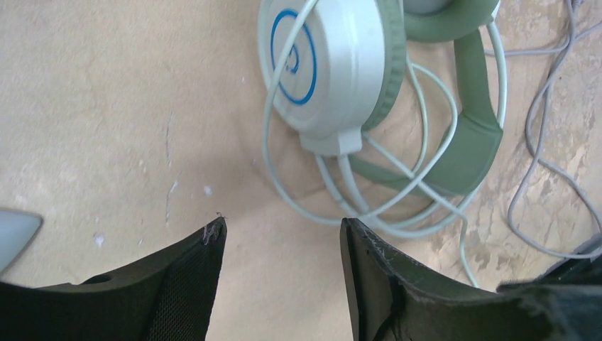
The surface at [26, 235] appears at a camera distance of 17.1 centimeters.
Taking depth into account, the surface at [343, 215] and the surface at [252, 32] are 15.6 centimeters apart.
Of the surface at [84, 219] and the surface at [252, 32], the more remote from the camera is the surface at [252, 32].
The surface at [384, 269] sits 9.0 centimeters from the camera.
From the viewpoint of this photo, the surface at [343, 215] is 25.2 centimeters away.
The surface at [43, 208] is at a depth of 17.7 centimeters.
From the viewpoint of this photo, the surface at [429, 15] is 23.2 centimeters away.
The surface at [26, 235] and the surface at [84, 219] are 2.7 centimeters apart.
